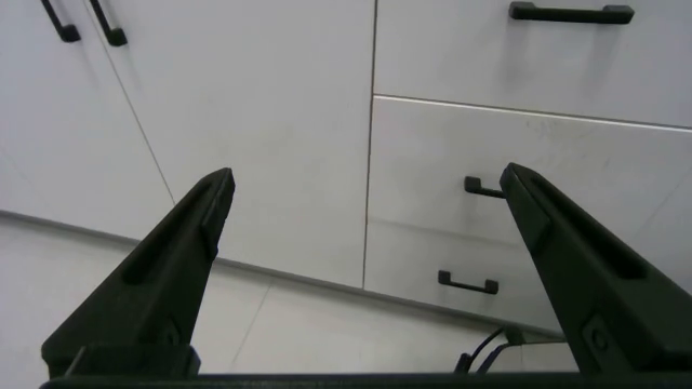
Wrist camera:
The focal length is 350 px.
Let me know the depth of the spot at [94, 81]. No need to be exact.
Depth: 52cm.
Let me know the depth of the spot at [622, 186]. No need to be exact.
Depth: 44cm.
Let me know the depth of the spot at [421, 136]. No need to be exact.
Depth: 45cm.
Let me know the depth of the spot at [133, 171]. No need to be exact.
Depth: 63cm.
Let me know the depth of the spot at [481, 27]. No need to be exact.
Depth: 36cm.
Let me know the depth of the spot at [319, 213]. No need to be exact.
Depth: 59cm.
